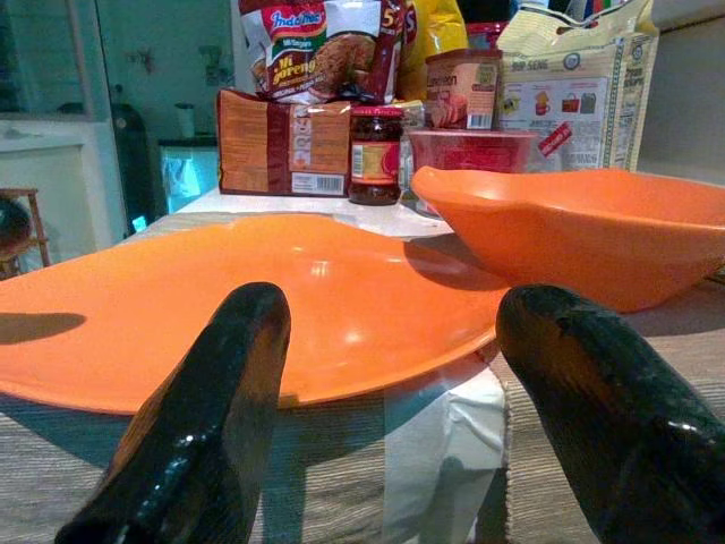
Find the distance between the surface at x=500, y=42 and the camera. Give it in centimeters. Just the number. 54.1
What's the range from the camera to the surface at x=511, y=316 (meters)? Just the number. 0.096
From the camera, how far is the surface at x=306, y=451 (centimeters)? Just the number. 16.4
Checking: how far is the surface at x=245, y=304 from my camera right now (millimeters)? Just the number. 88
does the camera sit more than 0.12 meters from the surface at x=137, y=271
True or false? True
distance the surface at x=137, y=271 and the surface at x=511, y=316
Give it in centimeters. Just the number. 22.1
